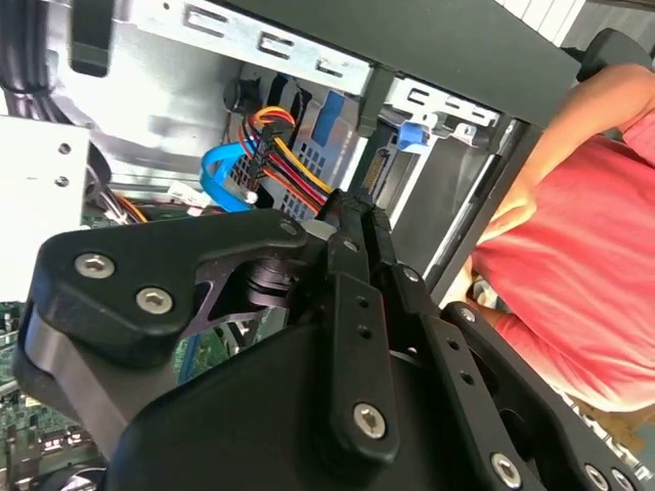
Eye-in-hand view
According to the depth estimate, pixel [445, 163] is 26.1 cm from the camera.
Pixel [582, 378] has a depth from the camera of 72.8 cm.
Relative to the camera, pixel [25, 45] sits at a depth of 11.1 cm.
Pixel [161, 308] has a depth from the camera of 6.9 cm.
